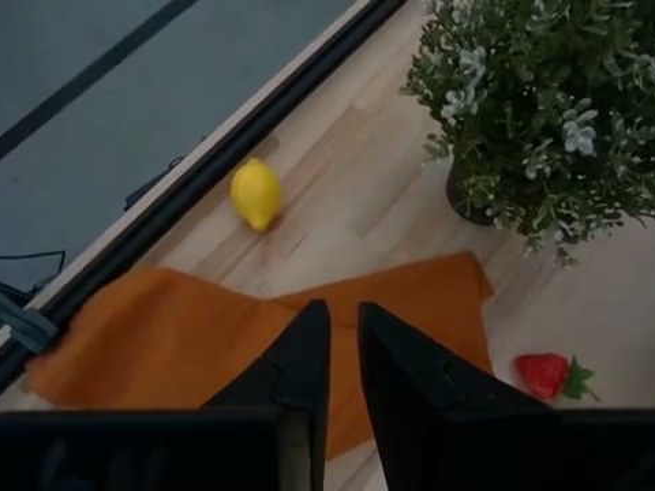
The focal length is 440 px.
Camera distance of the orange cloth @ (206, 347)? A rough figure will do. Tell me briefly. Looking through the camera, the orange cloth @ (206, 347) is about 0.32 m away.
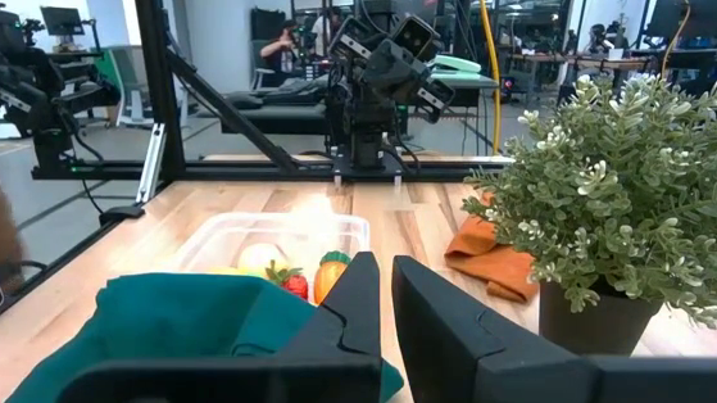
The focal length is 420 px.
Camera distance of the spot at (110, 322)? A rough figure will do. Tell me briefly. Looking through the camera, the spot at (110, 322) is about 0.27 m away.
